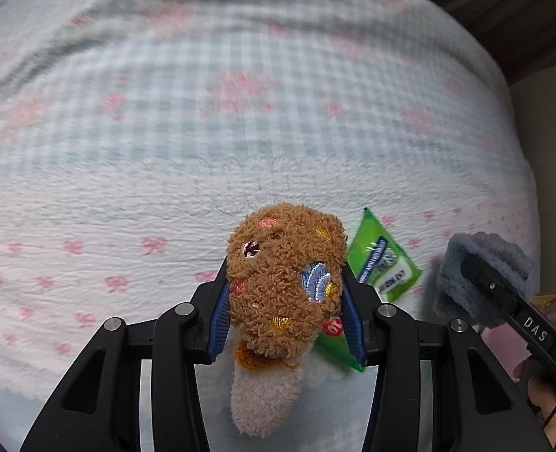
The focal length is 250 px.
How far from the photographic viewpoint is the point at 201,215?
155 millimetres

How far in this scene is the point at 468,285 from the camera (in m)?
0.14

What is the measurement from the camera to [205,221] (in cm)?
15.6

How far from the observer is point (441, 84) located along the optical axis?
257 millimetres

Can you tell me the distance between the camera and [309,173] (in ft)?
0.60

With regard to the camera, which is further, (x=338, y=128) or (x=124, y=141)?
(x=338, y=128)

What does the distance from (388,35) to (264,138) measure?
0.738 ft

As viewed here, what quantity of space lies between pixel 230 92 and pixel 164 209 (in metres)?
0.10

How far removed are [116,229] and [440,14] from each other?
0.52 metres

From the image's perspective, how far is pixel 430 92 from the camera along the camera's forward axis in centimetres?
24.6

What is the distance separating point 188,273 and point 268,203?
7.1 cm

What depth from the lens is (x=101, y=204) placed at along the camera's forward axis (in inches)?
5.24

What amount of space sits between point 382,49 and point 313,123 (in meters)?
0.16

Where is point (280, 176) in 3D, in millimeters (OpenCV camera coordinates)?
(2, -35, 174)

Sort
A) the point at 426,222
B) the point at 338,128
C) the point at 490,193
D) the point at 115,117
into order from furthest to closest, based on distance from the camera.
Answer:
1. the point at 490,193
2. the point at 426,222
3. the point at 338,128
4. the point at 115,117

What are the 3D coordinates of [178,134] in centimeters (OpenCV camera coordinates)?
(-6.9, -6.1, 15.3)

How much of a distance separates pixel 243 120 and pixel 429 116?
0.23 metres

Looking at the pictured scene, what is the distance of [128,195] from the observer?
0.459 ft

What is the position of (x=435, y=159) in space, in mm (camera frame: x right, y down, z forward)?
(177, -71, 234)

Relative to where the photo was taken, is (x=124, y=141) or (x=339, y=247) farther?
(x=124, y=141)

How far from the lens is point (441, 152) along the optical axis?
24.0 centimetres

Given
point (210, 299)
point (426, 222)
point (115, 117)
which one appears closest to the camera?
point (210, 299)

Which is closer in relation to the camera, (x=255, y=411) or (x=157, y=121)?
(x=255, y=411)
